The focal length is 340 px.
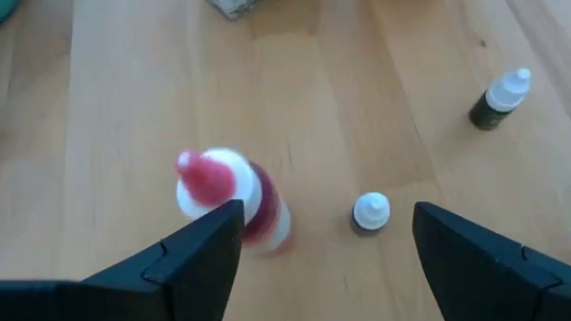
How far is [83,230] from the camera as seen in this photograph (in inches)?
8.60

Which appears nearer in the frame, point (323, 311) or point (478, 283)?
point (478, 283)

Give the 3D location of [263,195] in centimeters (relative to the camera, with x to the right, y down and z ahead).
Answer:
(-0.8, 1.3, 12.5)

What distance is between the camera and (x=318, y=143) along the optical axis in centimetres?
22.1

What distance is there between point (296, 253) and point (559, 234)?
0.488 ft

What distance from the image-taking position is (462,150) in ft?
0.69

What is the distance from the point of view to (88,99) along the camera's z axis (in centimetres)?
25.2

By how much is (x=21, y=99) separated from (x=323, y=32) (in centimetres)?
23.0

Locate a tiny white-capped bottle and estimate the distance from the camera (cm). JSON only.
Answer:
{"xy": [371, 211], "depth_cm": 16.2}

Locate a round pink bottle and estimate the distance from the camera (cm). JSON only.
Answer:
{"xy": [231, 195], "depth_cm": 11.2}

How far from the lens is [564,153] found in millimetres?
201

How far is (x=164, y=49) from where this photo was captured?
0.26 metres

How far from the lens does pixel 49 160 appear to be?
0.782 feet

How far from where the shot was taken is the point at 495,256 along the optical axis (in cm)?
6.8

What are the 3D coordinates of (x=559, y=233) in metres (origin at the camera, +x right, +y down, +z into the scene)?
(0.154, 0.041, 0.187)

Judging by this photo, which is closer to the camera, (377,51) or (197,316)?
(197,316)

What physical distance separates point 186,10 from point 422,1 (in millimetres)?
182

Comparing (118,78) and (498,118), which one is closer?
(498,118)

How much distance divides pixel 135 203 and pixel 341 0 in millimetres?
207
